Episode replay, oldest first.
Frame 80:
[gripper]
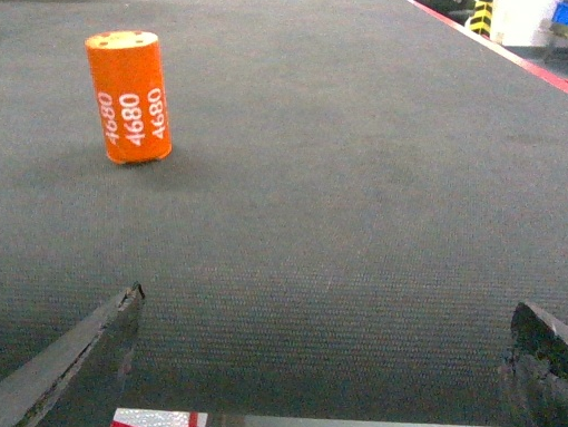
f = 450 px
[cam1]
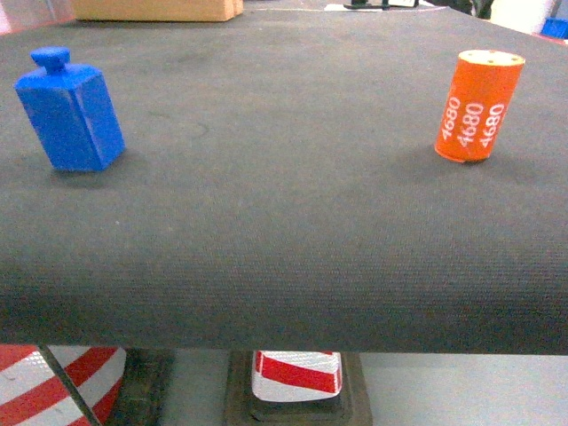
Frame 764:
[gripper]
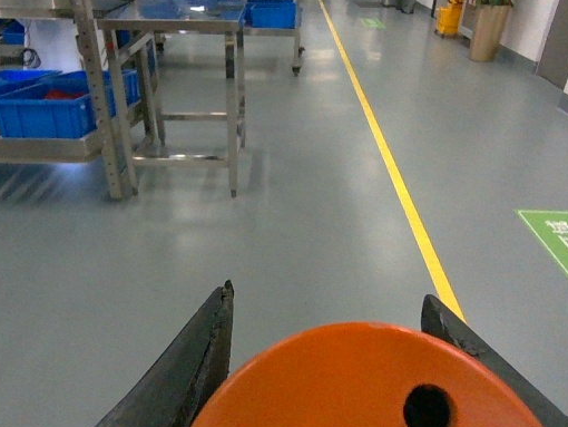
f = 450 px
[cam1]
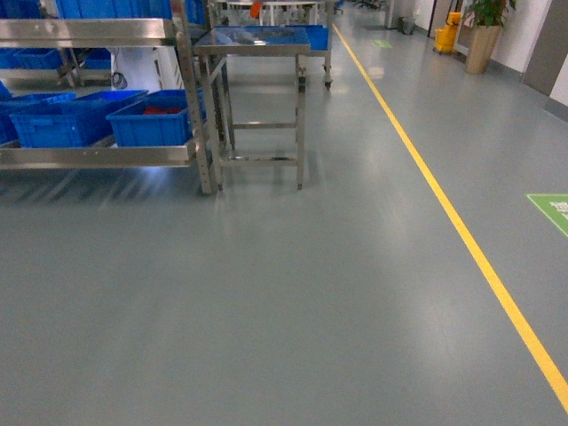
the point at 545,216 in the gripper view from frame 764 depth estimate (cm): 204.7
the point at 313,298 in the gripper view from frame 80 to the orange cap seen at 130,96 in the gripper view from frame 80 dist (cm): 17.3
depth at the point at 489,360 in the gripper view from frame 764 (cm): 7.1
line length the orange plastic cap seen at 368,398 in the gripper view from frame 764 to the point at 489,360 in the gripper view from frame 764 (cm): 2.2
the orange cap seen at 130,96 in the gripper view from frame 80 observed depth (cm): 28.1
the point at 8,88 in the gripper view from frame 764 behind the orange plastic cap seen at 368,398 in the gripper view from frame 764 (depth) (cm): 191.7
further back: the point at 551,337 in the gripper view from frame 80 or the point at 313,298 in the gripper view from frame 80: point at 313,298 in the gripper view from frame 80
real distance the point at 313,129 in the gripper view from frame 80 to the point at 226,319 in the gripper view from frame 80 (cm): 21.3
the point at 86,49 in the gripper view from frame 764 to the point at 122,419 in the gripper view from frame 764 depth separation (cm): 154.4
